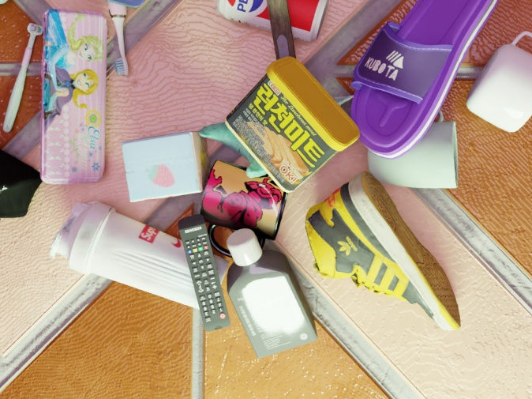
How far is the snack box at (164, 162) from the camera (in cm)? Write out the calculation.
Edge pixels: (125, 172), (207, 160)
Real span ~ 10.8 cm
Span in pixels = sqrt((207 - 125)**2 + (172 - 160)**2) = 83 px
Focal length ~ 720 px
Distance from the camera = focal length * real span / span in pixels = 720 * 10.8 / 83 = 93.7 cm
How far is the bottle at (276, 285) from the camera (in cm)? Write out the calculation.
Edge pixels: (235, 230), (290, 349)
Real span ~ 16.5 cm
Span in pixels = sqrt((290 - 235)**2 + (349 - 230)**2) = 131 px
Distance from the camera = focal length * real span / span in pixels = 720 * 16.5 / 131 = 90.7 cm
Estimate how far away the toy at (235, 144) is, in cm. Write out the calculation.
Edge pixels: (207, 125), (266, 175)
Real span ~ 9.9 cm
Span in pixels = sqrt((266 - 207)**2 + (175 - 125)**2) = 77 px
Distance from the camera = focal length * real span / span in pixels = 720 * 9.9 / 77 = 92.6 cm
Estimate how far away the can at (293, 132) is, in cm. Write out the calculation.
Edge pixels: (269, 64), (346, 149)
Real span ~ 13.8 cm
Span in pixels = sqrt((346 - 269)**2 + (149 - 64)**2) = 115 px
Distance from the camera = focal length * real span / span in pixels = 720 * 13.8 / 115 = 86.4 cm
